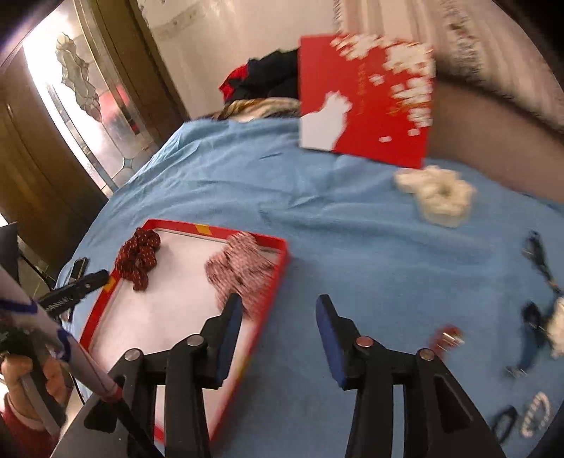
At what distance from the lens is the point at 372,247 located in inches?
9.21

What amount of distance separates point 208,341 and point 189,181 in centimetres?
41.5

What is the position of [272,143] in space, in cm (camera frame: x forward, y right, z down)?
(42.0, -1.2, -20.6)

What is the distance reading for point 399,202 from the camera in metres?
0.265

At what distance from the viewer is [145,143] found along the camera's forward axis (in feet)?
2.656

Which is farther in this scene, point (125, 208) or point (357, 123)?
point (125, 208)

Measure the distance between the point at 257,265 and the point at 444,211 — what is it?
250 millimetres

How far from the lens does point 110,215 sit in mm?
434

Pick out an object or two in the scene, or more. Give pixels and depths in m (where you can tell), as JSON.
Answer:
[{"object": "checked scrunchie", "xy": [240, 271], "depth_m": 0.211}, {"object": "red lid", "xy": [367, 99], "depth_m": 0.277}, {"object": "red bracelet", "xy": [446, 338]}, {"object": "white scrunchie", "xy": [437, 194], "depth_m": 0.227}, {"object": "dotted scrunchie", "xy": [139, 255], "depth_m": 0.267}]

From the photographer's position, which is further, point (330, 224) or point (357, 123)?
point (357, 123)

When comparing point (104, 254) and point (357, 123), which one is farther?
point (104, 254)

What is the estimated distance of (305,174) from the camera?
0.344 metres

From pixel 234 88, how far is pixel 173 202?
0.521 metres

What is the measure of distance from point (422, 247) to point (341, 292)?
0.114 m

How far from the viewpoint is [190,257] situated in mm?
283

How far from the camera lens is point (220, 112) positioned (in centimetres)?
53.5

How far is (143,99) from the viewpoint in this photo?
0.692 m

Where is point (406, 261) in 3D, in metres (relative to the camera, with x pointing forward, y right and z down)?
(0.212, 0.143, 0.021)
